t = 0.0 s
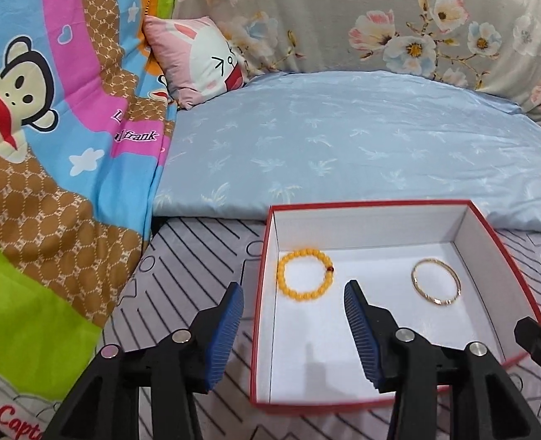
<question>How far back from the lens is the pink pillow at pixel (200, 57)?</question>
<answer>26.2 inches</answer>
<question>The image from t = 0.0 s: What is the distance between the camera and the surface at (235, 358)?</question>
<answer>7.9 inches</answer>
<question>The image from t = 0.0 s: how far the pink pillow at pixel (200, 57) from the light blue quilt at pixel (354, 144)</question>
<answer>23.2 inches</answer>
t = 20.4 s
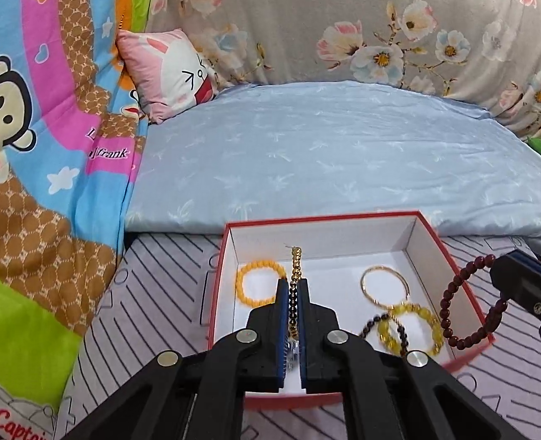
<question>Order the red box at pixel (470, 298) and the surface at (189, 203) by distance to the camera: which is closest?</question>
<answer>The red box at pixel (470, 298)</answer>
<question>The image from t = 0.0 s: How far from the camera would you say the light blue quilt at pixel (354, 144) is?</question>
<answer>16.0 inches</answer>
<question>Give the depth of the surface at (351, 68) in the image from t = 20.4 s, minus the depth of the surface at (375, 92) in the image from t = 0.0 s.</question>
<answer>6.6 inches</answer>
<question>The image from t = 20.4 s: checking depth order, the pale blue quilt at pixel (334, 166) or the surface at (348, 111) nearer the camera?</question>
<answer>The pale blue quilt at pixel (334, 166)</answer>
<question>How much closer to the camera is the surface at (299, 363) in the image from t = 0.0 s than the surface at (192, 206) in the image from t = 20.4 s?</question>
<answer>6.4 inches</answer>
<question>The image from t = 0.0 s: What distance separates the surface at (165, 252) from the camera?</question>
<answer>12.1 inches</answer>
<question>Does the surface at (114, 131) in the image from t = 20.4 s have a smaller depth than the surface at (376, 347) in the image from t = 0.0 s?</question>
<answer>Nope</answer>
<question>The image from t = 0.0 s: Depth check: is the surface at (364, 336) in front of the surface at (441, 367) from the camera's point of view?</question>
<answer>Nope</answer>
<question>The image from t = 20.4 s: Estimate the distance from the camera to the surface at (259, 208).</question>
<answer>13.5 inches</answer>
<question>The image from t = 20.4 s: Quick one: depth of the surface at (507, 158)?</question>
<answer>19.5 inches</answer>
